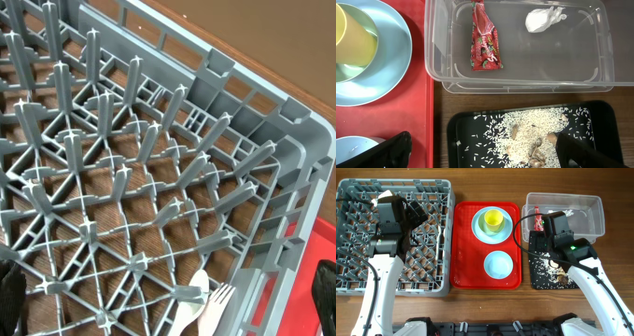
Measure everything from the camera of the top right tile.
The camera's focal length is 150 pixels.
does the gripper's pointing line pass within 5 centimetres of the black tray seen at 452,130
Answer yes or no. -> no
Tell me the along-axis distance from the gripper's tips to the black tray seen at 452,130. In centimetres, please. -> 12.6 centimetres
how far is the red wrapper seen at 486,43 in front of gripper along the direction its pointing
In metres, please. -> 0.201 metres
